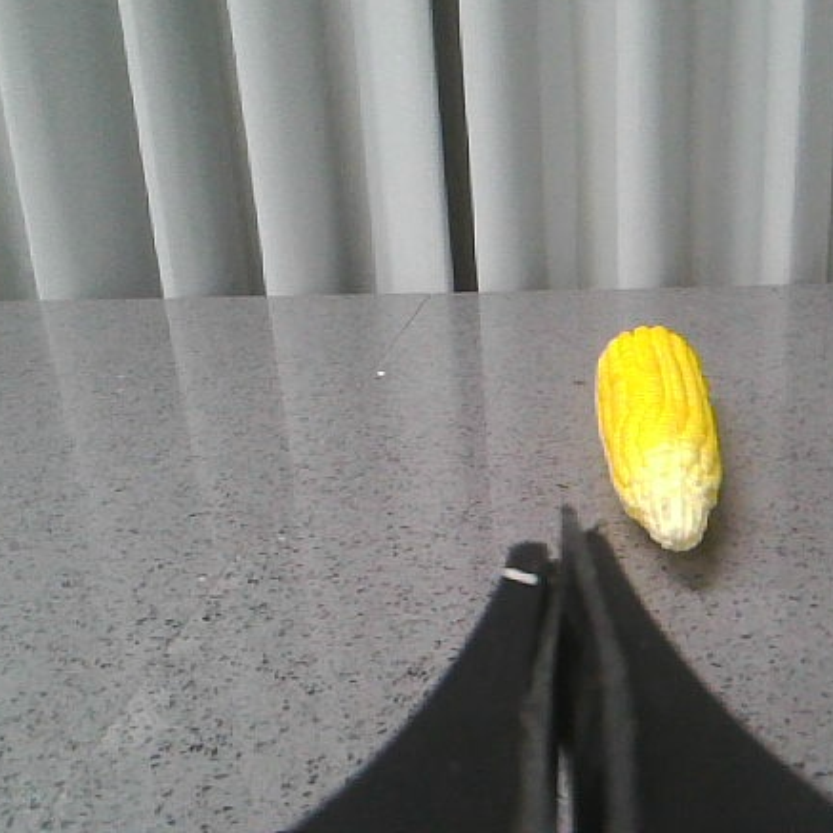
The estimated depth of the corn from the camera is 0.36 metres.
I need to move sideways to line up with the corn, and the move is 0.04 metres to the right.
